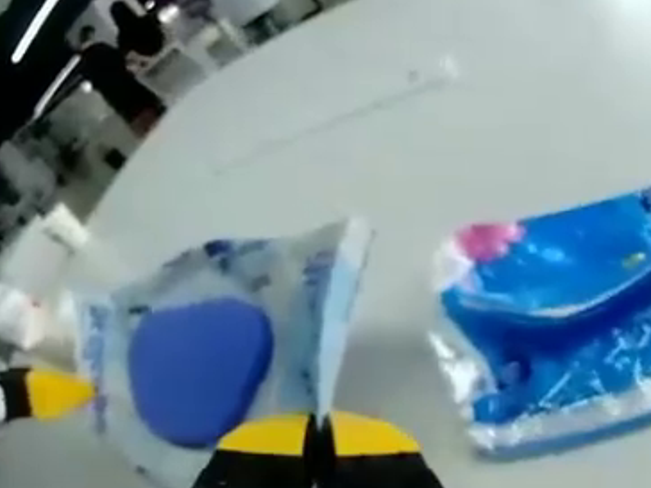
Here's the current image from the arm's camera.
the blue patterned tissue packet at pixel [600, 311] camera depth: 4 inches
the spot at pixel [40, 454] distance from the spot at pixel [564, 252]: 19 inches
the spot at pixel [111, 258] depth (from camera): 18 inches
